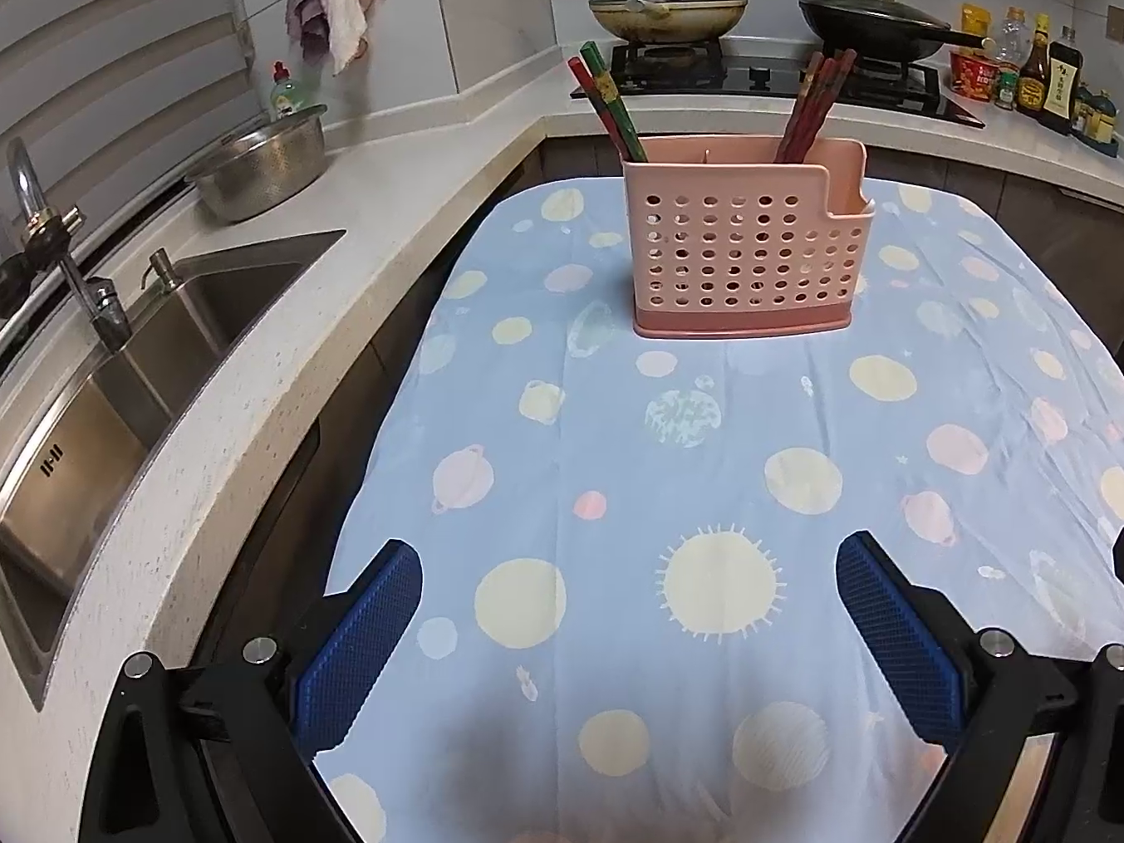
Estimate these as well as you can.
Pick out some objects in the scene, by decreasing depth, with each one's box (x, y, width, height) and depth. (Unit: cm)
1. black gas stove: [611, 41, 374, 87], 86.8 cm
2. dish soap bottle: [270, 61, 42, 58], 68.8 cm
3. stainless steel pot: [185, 105, 142, 118], 56.8 cm
4. pink plastic basket: [623, 135, 251, 203], 34.1 cm
5. chopstick: [784, 49, 73, 115], 31.5 cm
6. chopstick: [581, 42, 66, 121], 26.6 cm

